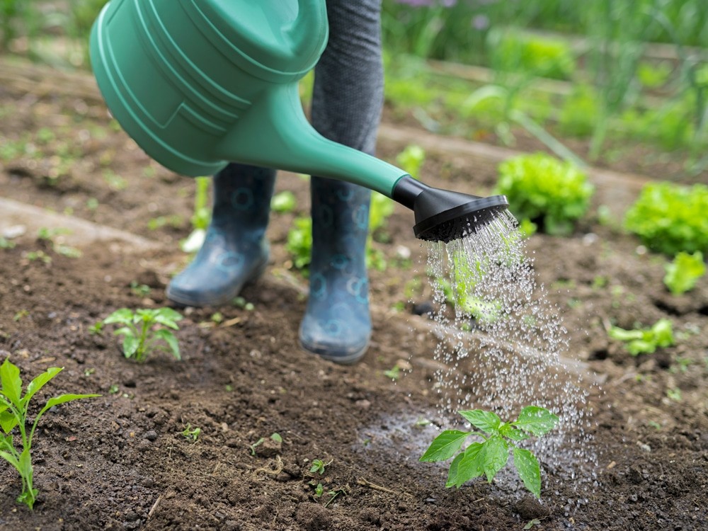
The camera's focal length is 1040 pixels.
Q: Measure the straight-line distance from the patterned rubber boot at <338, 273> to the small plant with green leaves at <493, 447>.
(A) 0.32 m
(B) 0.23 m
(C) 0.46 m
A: C
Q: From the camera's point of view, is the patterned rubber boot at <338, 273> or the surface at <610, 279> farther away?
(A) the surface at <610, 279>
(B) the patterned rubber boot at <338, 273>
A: A
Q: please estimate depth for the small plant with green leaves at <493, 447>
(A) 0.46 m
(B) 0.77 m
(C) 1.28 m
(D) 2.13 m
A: C
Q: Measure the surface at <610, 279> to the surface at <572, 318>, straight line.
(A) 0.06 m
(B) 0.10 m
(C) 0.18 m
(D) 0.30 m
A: C
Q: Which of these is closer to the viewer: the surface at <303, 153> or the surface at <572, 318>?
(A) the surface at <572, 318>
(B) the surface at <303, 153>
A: B
